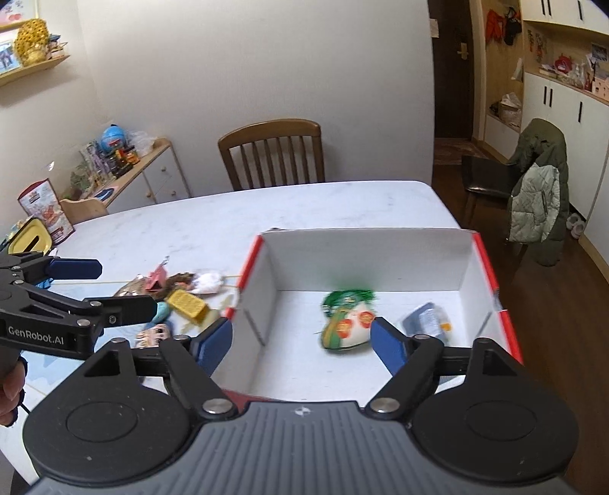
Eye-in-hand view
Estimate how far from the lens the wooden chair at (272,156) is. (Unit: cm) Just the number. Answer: 122.0
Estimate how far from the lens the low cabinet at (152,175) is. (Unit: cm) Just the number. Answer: 108.7
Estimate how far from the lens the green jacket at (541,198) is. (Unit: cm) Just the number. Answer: 88.5
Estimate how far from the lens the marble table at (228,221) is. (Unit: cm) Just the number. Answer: 60.0
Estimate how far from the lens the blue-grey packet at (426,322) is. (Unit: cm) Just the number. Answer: 27.4
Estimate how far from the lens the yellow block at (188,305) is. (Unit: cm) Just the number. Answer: 39.2
